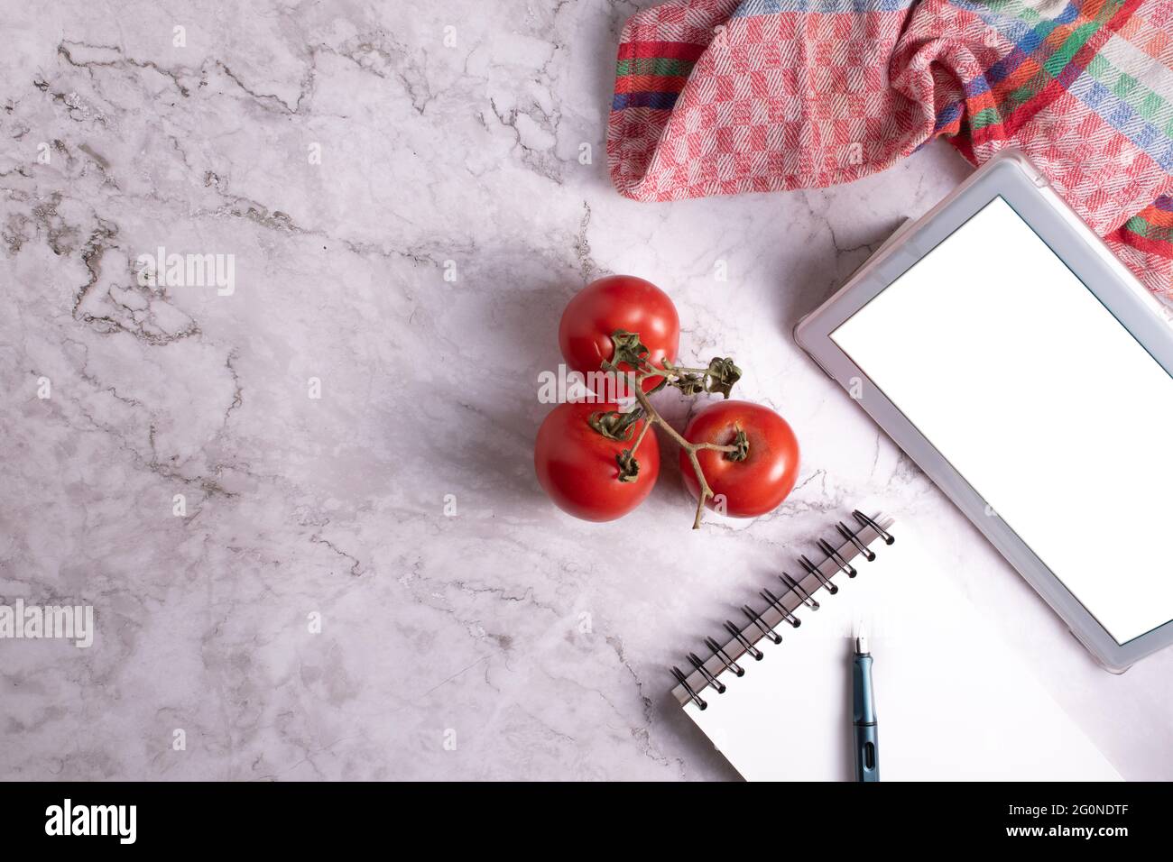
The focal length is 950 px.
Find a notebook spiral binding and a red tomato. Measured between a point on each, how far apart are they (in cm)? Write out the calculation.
Notebook spiral binding: pixel (780, 608), depth ~ 52.4 cm
Red tomato: pixel (591, 464), depth ~ 45.3 cm
Gap across the image ~ 13.3 cm
Depth gap = 52.4 - 45.3 = 7.1 cm
Total distance = sqrt(gap across the image**2 + depth gap**2) = sqrt(13.3**2 + 7.1**2) = 15.1 cm
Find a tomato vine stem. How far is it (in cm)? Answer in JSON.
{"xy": [651, 417], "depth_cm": 44.6}
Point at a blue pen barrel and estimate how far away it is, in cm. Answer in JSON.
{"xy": [864, 720], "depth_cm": 50.5}
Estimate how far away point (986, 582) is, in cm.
54.1
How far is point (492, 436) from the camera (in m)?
0.529
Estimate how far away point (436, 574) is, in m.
0.528
